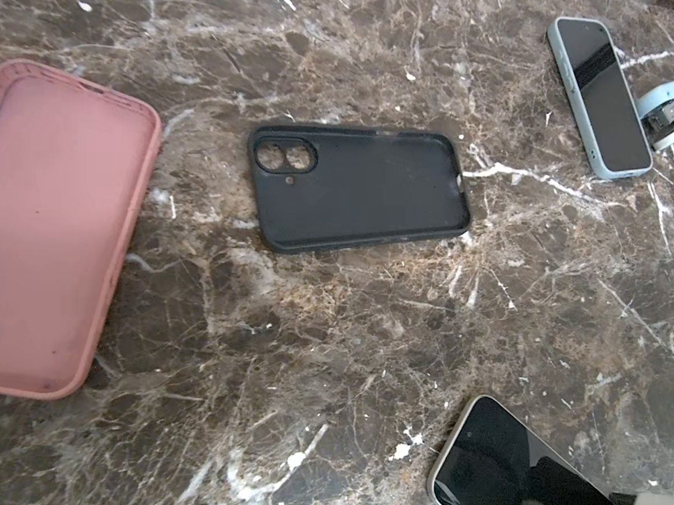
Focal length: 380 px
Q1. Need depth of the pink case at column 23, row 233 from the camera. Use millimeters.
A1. Somewhere near 181 mm.

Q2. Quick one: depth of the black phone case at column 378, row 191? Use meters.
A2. Close to 0.256 m.

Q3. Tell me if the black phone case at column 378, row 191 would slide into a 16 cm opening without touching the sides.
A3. Yes

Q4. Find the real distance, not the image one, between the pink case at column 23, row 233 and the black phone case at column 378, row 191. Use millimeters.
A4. roughly 192 mm

